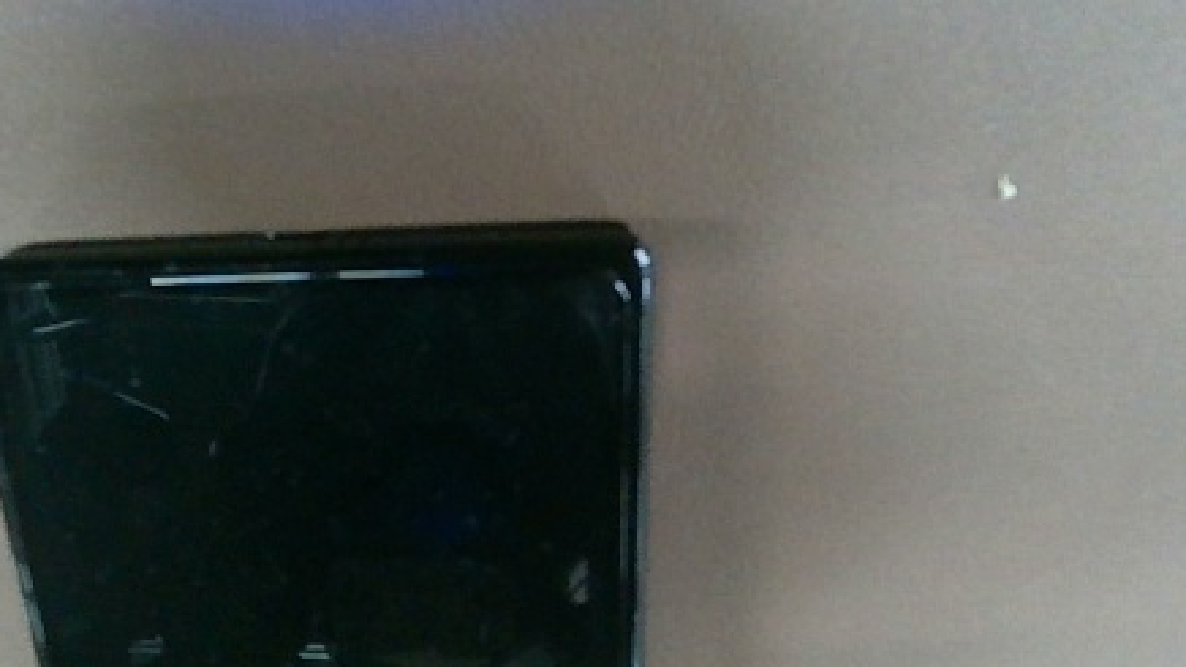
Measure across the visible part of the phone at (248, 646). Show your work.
Actual size ≈ 7.0 cm
Edges: (37, 649), (638, 643)
Size in pixels = √((638 − 37)² + (649 − 643)²) = 601 px
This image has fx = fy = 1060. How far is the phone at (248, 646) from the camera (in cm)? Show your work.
Distance = focal length × actual size ÷ size in pixels = 1060 × 7.0 ÷ 601 = 12.3 cm
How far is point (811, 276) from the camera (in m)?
0.116
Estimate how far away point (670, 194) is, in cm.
11.2
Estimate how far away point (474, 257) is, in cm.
10.6
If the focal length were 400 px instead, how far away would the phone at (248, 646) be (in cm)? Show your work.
Distance = focal length × actual size ÷ size in pixels = 400 × 7.0 ÷ 601 = 4.7 cm
